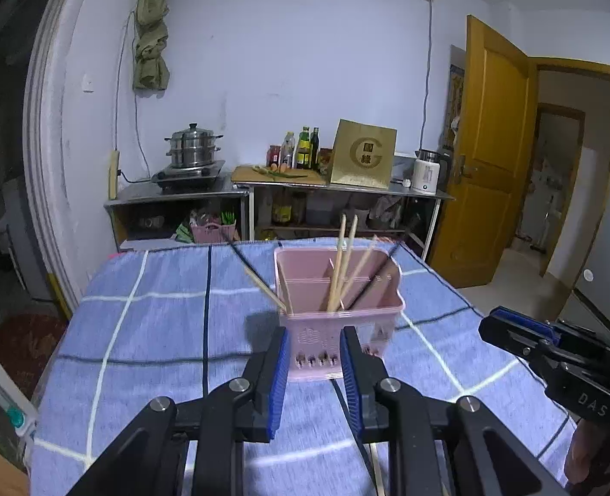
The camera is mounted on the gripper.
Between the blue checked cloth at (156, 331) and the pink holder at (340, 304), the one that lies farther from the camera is the blue checked cloth.
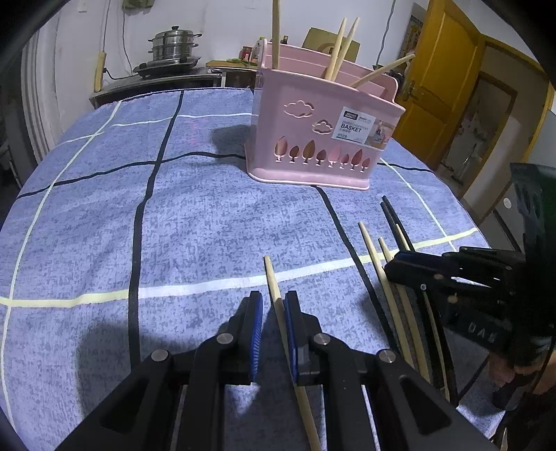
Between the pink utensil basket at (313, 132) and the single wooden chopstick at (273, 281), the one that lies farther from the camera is the pink utensil basket.
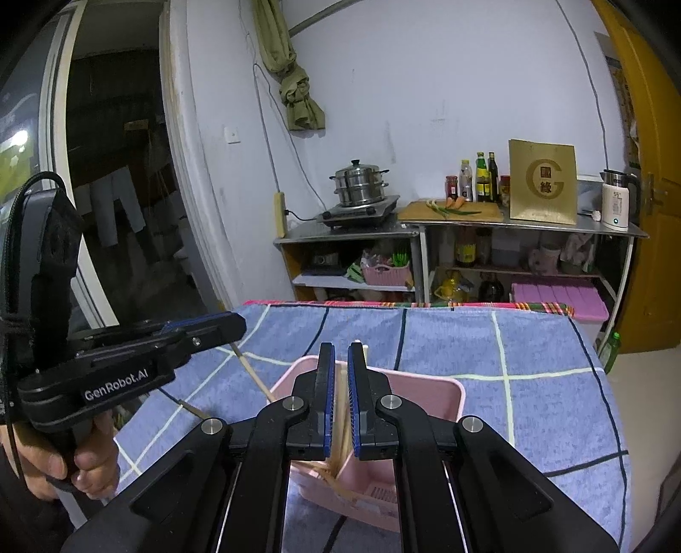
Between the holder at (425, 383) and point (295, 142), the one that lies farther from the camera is point (295, 142).
